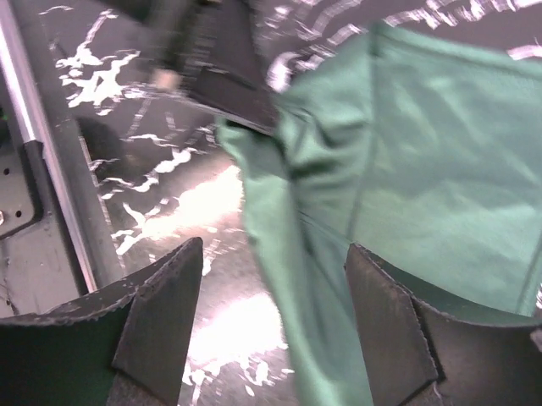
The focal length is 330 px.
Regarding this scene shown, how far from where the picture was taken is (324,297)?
0.775ft

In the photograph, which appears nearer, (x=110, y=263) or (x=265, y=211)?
(x=265, y=211)

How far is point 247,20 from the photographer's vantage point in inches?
6.99

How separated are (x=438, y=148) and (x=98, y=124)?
27.3cm

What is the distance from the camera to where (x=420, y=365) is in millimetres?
72

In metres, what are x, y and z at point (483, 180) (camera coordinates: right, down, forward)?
(0.143, -0.018, 0.225)

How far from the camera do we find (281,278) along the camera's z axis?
0.226 m

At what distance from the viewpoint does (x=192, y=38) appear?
0.158 meters

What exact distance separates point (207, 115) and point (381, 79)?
0.137 m

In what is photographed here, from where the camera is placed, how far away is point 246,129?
22.5cm

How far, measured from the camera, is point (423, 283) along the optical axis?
9.4 cm

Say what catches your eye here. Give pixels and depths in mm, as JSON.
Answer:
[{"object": "metal rail", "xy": [34, 127], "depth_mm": 294}]

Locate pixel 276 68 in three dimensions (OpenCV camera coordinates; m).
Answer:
(0.002, -0.109, 0.259)

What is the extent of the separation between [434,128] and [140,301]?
8.88 inches

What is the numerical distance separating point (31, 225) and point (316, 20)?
292mm

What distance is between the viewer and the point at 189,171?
264mm

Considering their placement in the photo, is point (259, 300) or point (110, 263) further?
point (110, 263)

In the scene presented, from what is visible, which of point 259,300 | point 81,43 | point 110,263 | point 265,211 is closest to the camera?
point 265,211
